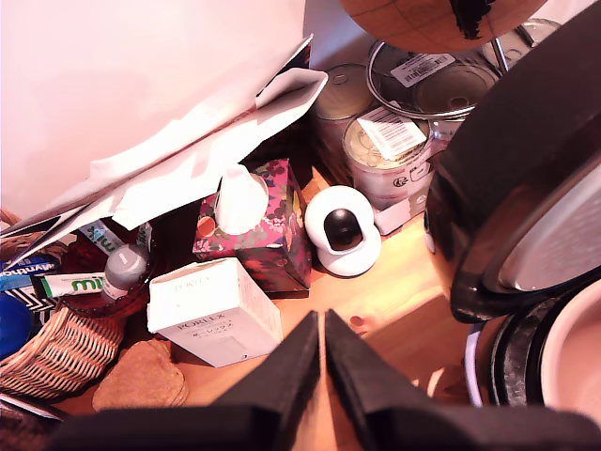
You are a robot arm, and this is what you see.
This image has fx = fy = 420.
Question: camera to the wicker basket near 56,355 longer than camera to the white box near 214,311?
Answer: yes

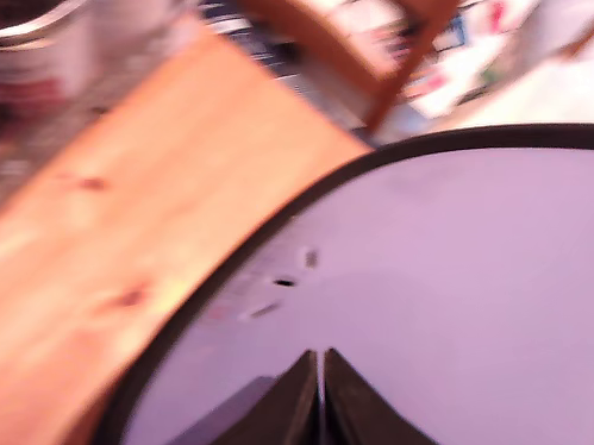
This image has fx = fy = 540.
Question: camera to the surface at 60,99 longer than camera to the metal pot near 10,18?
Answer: yes

